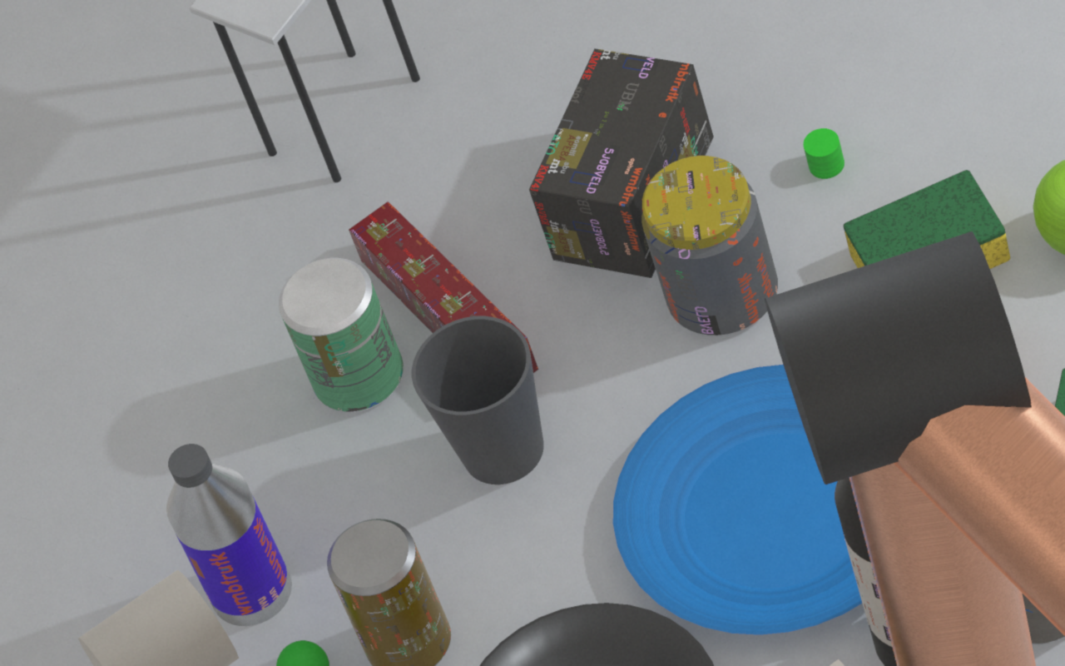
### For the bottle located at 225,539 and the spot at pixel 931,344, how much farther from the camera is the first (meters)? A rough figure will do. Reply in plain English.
Roughly 0.8 m.

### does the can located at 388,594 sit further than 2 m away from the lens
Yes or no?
Yes

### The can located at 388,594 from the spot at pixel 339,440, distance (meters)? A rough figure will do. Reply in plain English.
0.3 m

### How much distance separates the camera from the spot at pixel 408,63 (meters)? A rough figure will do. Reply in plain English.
Somewhere near 3.3 m.

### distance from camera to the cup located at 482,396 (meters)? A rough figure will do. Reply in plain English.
Approximately 3.1 m.

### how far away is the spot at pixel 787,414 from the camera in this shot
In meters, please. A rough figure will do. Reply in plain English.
Roughly 3.1 m.

